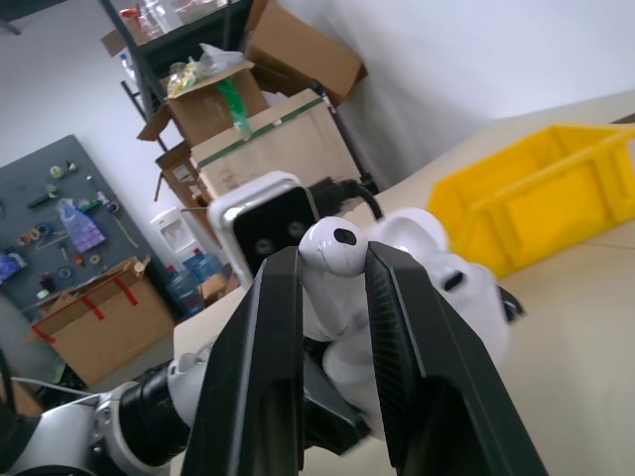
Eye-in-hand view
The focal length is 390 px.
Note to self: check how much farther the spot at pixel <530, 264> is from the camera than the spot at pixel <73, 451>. 9.9 cm
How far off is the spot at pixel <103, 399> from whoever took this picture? 28.0 cm
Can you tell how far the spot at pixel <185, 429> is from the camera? 24.8 cm
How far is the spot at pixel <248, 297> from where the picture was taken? 7.4 cm
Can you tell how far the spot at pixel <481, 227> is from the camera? 34.0 cm
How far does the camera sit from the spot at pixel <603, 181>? 32.8 cm
